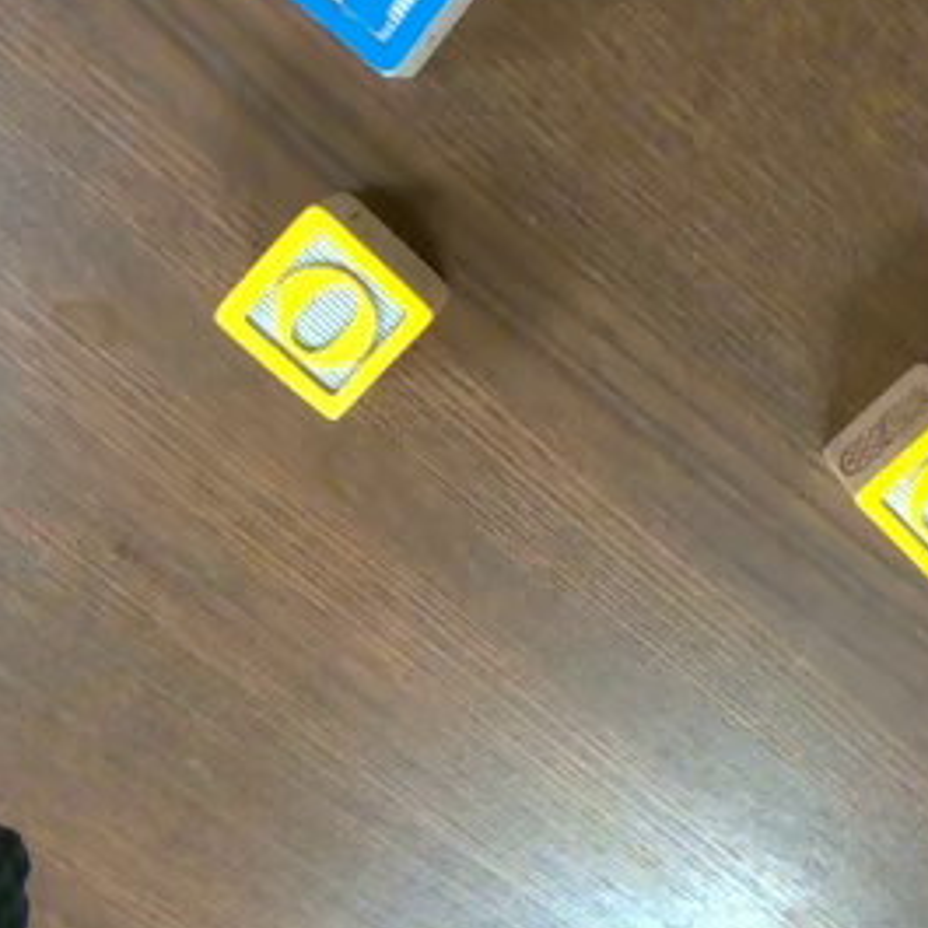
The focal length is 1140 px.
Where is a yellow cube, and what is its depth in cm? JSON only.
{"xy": [337, 295], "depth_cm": 21.2}
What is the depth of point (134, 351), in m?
0.246
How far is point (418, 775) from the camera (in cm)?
27.9
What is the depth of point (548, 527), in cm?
25.9
